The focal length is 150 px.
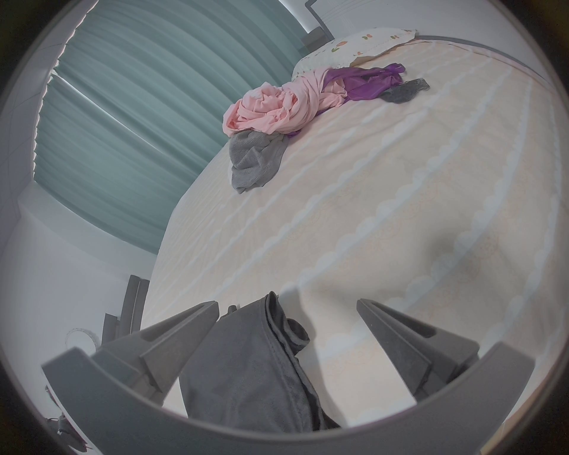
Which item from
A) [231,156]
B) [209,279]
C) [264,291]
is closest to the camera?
[264,291]

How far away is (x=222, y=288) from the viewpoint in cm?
25.4

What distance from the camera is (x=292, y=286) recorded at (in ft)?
0.564

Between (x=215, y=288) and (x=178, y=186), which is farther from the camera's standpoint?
(x=178, y=186)

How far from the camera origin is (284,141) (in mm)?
348

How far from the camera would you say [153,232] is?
1.755 meters

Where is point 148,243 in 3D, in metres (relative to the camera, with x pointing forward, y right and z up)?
(1.848, -2.071, -0.236)

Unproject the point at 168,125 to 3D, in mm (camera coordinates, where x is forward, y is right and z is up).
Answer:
(1009, -1039, 914)

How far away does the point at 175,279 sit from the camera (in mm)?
438

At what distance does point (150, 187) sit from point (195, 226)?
150.1 centimetres

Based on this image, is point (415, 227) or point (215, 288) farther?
point (215, 288)

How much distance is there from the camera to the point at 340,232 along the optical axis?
164mm

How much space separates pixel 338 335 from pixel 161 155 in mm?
1822

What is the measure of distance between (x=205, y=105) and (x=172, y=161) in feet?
2.103

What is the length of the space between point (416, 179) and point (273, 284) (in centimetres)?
20.9

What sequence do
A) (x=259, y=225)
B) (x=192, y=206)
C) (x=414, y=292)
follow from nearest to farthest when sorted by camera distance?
(x=414, y=292)
(x=259, y=225)
(x=192, y=206)

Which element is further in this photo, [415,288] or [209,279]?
[209,279]

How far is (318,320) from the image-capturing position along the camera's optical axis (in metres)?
0.136

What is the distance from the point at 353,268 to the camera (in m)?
0.139

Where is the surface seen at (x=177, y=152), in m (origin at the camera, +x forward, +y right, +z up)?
(1.207, -1.042, 0.727)

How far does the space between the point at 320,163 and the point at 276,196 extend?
0.094 meters

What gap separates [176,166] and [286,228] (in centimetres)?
166.2

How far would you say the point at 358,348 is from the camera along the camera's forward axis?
0.335 feet
